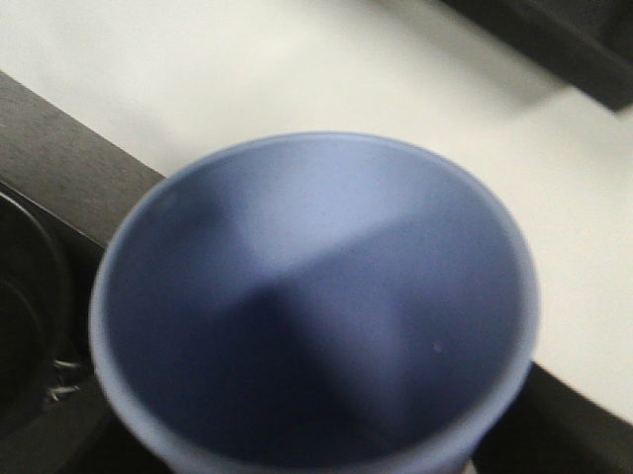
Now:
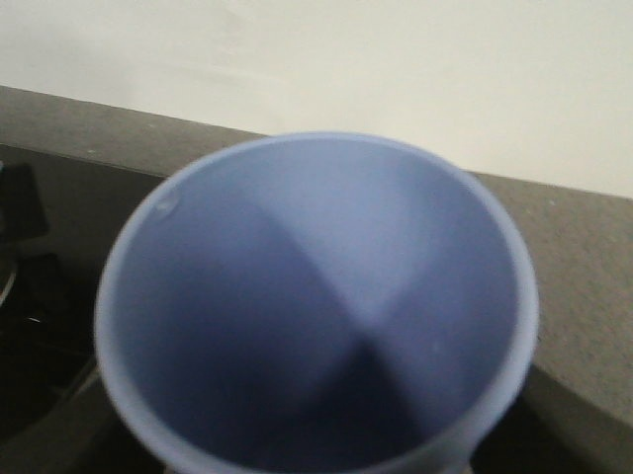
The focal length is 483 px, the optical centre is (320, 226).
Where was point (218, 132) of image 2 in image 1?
hidden
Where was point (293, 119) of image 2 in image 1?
hidden
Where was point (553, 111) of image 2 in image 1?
[536, 349]
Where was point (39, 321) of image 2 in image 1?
out of view
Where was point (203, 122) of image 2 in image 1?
hidden
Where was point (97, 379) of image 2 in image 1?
on the gripper
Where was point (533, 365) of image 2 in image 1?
on the gripper
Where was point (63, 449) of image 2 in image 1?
on the gripper
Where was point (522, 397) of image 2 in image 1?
on the gripper
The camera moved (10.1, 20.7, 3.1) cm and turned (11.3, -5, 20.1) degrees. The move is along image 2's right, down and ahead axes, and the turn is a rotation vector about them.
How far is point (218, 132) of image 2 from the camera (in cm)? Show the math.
In image 1: hidden, so can't triangulate
Depth ≈ 43.4 cm
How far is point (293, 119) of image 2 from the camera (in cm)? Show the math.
In image 1: hidden, so can't triangulate
Depth ≈ 43.3 cm
